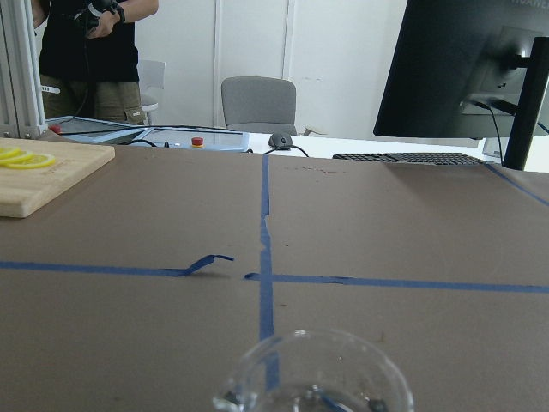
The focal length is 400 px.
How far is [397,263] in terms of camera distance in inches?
14.46

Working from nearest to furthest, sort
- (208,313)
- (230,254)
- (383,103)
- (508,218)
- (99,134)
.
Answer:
(208,313) < (230,254) < (508,218) < (383,103) < (99,134)

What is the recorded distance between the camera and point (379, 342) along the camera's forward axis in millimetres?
264

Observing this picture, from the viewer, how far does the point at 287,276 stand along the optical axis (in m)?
0.331

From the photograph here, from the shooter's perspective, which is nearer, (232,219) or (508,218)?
(232,219)

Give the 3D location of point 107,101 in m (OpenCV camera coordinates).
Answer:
(-0.676, -0.415, 1.597)

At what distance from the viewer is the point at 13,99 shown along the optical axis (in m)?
0.618

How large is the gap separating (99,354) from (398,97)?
658mm

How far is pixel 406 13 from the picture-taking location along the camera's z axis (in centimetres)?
66.4

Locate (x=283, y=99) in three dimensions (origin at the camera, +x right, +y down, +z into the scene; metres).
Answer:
(0.044, -0.580, 2.196)

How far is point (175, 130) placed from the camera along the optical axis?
1.151 m

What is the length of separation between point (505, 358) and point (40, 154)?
55.7 centimetres

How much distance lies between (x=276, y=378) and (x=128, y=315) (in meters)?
0.113

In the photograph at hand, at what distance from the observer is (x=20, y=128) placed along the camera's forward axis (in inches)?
24.93

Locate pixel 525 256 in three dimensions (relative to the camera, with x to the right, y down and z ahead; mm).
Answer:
(253, 52, 401)

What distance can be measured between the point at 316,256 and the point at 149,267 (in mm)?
147

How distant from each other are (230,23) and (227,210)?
2.183 m

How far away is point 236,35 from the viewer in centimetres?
236.7

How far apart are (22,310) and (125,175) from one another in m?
0.295

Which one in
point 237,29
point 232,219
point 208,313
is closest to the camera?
point 208,313

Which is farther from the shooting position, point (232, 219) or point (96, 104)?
point (96, 104)

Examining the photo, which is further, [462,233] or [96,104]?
[96,104]

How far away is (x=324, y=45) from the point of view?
2416mm
